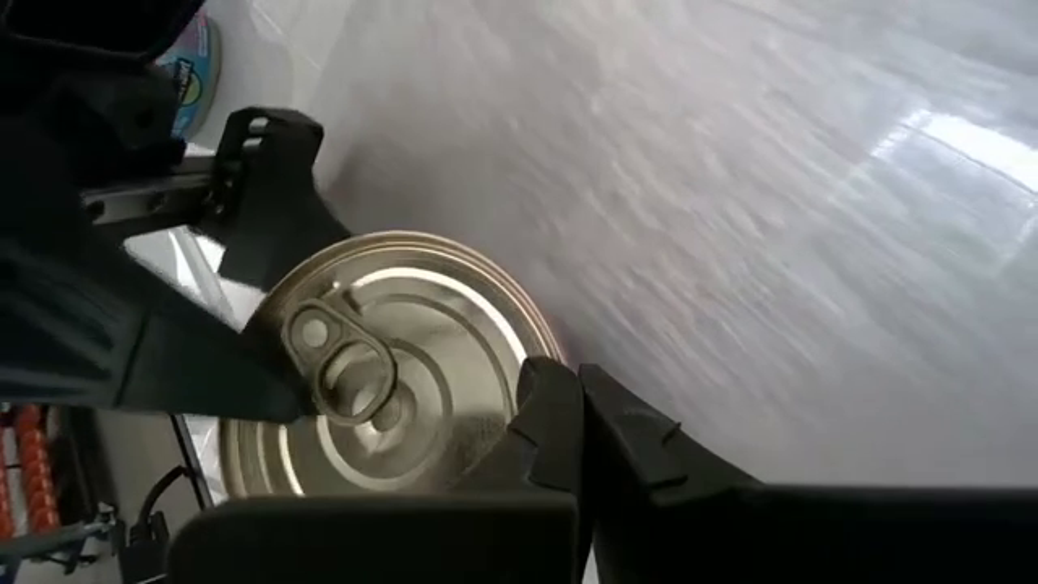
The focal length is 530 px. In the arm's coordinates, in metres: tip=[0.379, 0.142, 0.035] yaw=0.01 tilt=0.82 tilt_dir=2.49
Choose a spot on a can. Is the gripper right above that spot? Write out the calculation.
Can: pixel (409, 326)
Where the gripper would land: (653, 378)
Error right in the picture ≈ -0.041 m
Error up in the picture ≈ 0.012 m
Picture right, in the arm's axes = (cos(yaw), sin(yaw)) = (cos(0.01), sin(0.01)) = (1.000, 0.010)
Picture up, in the arm's axes = (-sin(yaw), cos(yaw)) = (-0.010, 1.000)
Move = error right × picture right + error up × picture up = -0.041 × (1.000, 0.010) + 0.012 × (-0.010, 1.000) = (-0.041, 0.012) m
New position = tip + move = (0.379, 0.142) + (-0.041, 0.012) = (0.338, 0.154) m
Length of the move = √((-0.041)² + 0.012²) = 0.043 m
Lined up (within 0.02 m)? 0.043 ≥ 0.02, so no
